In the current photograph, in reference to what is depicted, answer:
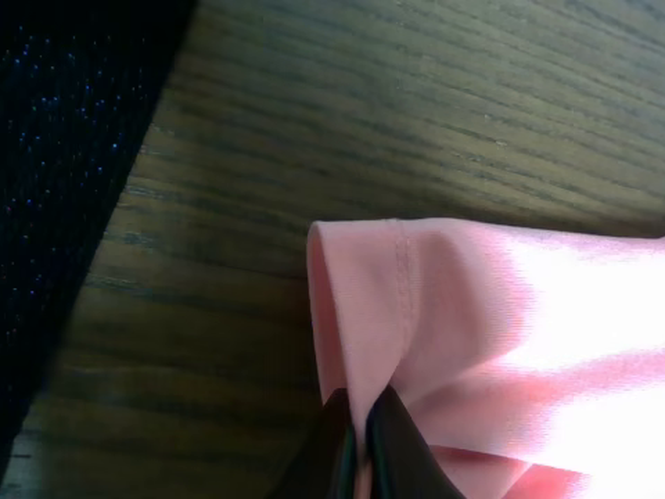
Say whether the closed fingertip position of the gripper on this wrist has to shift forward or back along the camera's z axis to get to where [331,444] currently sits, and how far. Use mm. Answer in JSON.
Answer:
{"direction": "back", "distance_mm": 27}

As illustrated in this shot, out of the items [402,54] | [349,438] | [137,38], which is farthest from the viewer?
[402,54]

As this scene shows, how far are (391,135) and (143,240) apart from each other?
0.210ft

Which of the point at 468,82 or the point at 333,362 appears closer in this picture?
the point at 333,362

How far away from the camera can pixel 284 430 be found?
0.098 meters

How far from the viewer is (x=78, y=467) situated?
0.287ft

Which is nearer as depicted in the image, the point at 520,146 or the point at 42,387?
the point at 42,387

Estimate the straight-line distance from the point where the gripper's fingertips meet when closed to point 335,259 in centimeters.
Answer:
3.3

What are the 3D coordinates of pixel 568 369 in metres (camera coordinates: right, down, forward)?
(0.065, 0.033, 0.120)

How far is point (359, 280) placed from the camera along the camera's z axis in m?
0.108

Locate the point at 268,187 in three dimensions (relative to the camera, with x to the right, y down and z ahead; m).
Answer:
(-0.015, -0.014, 0.105)

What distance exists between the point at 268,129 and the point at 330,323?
0.048 m

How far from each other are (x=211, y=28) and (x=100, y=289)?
64 millimetres

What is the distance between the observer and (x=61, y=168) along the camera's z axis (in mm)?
91

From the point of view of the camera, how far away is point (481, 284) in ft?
0.370

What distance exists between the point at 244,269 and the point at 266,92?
0.043m

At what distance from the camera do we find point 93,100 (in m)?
0.094

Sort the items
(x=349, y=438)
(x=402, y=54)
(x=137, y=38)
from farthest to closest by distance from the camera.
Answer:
(x=402, y=54) → (x=137, y=38) → (x=349, y=438)

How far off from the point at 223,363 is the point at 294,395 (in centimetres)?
1.7

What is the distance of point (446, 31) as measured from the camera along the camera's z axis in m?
0.124

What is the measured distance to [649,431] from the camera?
12.4cm

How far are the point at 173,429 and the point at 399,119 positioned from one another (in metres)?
0.089

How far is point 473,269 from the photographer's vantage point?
113 millimetres

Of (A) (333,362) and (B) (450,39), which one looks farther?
(B) (450,39)

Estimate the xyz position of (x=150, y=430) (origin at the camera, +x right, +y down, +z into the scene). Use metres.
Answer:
(-0.036, 0.036, 0.092)

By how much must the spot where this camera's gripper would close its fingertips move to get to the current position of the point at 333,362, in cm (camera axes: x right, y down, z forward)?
(-0.4, -0.9, 0.6)

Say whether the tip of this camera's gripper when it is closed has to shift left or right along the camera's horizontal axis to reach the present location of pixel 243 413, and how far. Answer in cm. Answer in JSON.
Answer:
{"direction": "left", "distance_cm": 2.3}
